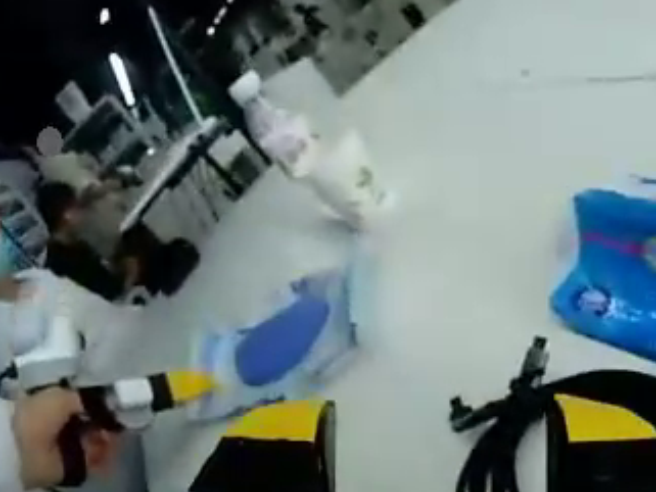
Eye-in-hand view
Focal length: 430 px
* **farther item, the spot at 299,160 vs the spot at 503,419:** spot at 299,160
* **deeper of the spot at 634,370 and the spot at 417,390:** spot at 417,390
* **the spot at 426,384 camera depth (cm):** 23.8
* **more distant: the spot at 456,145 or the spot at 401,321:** spot at 456,145
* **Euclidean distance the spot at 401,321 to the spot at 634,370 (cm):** 16.1
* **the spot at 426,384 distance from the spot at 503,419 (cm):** 7.0
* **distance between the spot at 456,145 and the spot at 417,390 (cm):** 25.8
